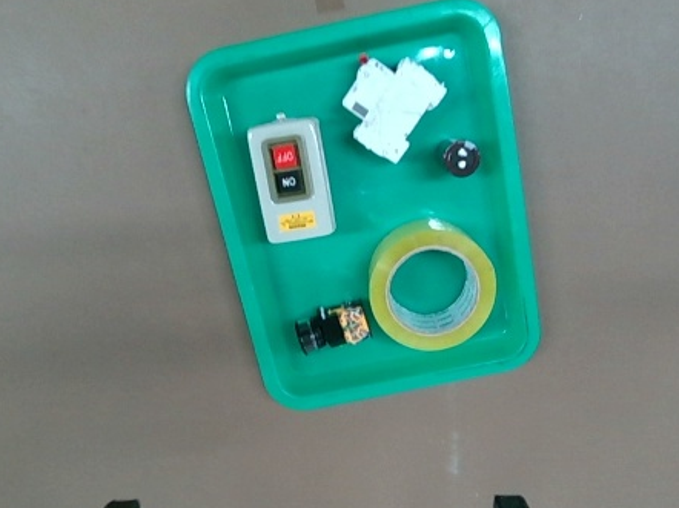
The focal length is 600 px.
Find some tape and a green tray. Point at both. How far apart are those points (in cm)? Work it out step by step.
Tape: pixel (440, 330), depth: about 53.8 cm
Green tray: pixel (297, 74), depth: about 51.2 cm
Gap in the image plane: about 25.6 cm
Depth gap = 53.8 - 51.2 = 2.6 cm
Straight-line distance = sqrt(gap in the image plane^2 + depth gap^2) = sqrt(25.6^2 + 2.6^2) = 25.7 cm
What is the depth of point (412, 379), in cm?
56.8
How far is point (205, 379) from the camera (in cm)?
59.2
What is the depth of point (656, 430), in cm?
61.8
